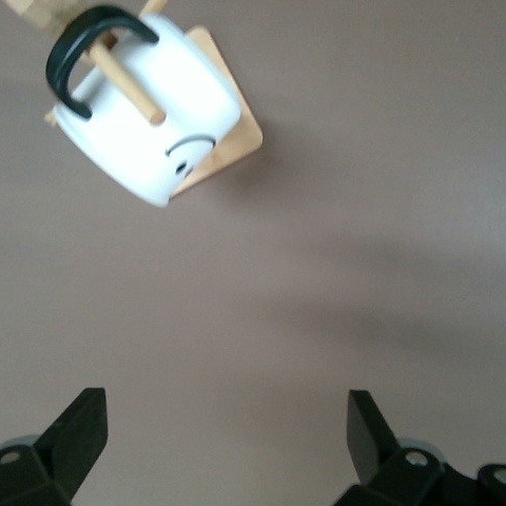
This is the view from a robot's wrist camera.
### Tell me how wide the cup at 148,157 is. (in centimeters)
10.5

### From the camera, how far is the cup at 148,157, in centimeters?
24.9

